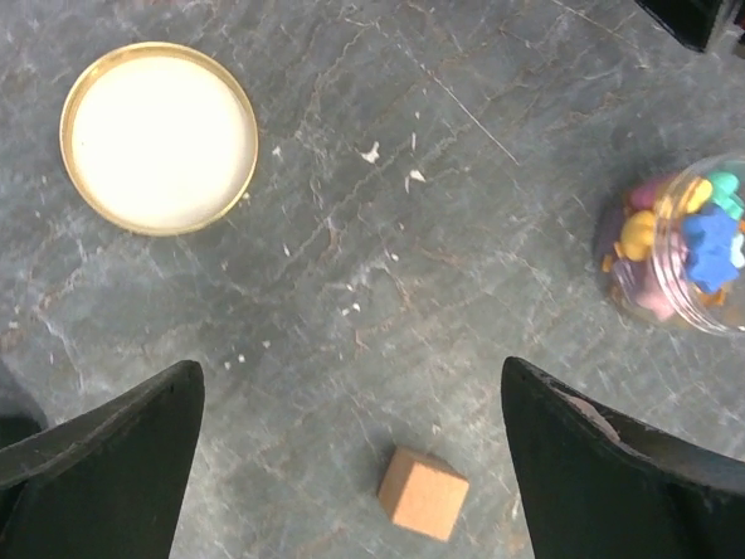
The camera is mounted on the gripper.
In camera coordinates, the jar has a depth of 0.240 m.
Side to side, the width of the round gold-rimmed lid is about 0.086 m.
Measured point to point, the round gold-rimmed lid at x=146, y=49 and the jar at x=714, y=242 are 0.268 m apart.
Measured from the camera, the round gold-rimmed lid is 0.244 m away.
